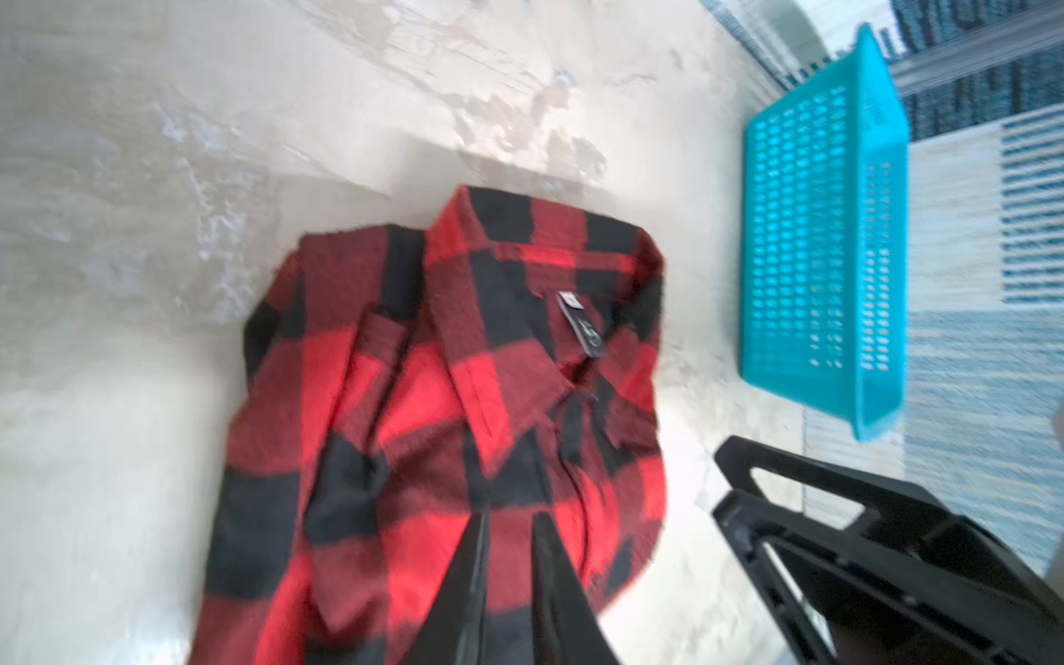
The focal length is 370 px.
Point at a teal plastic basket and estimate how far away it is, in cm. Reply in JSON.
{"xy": [825, 231], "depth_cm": 34.0}
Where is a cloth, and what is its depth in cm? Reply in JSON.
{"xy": [430, 407], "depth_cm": 15.3}
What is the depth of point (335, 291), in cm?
13.4
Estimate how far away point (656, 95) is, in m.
0.316
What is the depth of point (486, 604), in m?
0.067
